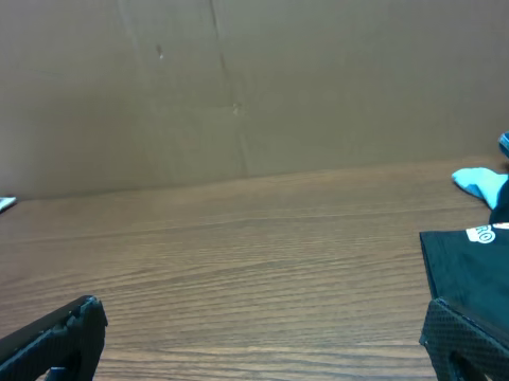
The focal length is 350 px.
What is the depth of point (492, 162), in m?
0.549
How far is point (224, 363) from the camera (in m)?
0.294
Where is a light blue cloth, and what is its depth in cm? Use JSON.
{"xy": [480, 181], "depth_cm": 46.6}
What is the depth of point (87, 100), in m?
0.607
